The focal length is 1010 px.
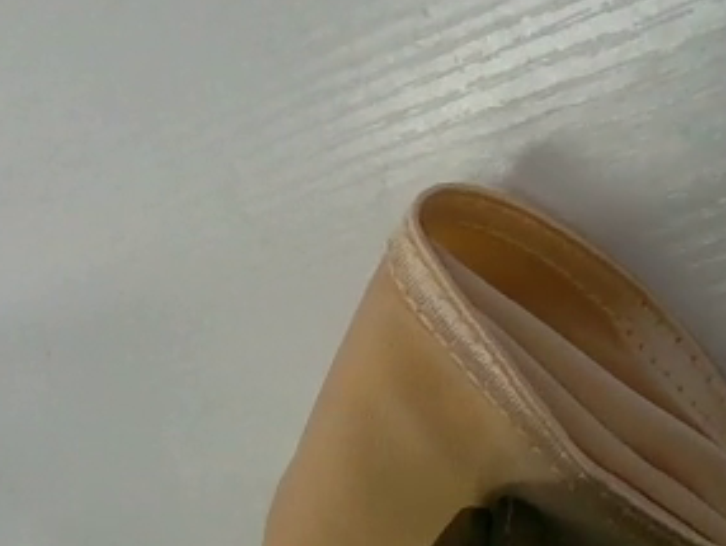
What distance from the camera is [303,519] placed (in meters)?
0.165

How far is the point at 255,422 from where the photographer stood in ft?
0.613

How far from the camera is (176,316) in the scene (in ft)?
0.615

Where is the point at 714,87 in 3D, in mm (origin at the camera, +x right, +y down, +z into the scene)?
(42, -22, 119)

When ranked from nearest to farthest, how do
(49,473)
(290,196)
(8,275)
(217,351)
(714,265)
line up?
(714,265)
(290,196)
(217,351)
(8,275)
(49,473)

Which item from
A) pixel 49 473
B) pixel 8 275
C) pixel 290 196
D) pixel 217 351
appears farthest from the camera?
pixel 49 473

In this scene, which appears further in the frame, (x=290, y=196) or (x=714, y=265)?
(x=290, y=196)

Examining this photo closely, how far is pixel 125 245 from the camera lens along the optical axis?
0.187 meters

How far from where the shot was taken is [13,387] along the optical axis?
0.225 metres

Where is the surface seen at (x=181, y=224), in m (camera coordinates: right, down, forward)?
(-0.030, -0.008, 0.178)

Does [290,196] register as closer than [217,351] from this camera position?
Yes

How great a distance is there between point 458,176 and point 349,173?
0.019 meters

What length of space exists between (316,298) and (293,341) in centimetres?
1.1

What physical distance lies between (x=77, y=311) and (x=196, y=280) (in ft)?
0.111

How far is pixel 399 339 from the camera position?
139mm

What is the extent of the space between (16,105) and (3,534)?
0.377 ft

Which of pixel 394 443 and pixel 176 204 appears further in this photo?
pixel 176 204

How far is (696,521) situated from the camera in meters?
0.123

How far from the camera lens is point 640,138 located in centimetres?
12.6

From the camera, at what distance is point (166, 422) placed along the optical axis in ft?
0.659

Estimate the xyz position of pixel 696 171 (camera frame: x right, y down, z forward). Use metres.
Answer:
(0.042, -0.013, 0.124)

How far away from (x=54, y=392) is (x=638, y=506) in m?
0.137
